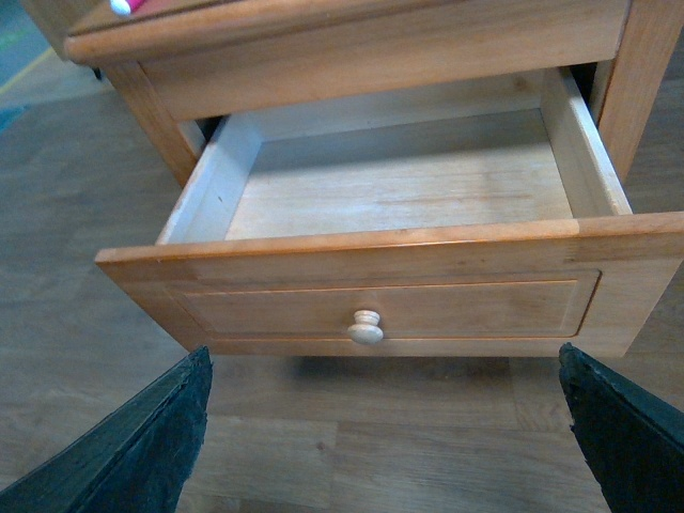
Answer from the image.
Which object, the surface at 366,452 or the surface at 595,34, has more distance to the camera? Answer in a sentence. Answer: The farther one is the surface at 366,452.
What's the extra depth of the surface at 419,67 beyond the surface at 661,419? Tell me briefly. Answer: About 26.1 cm further away.
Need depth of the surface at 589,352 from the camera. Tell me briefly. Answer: Depth: 31.1 cm.
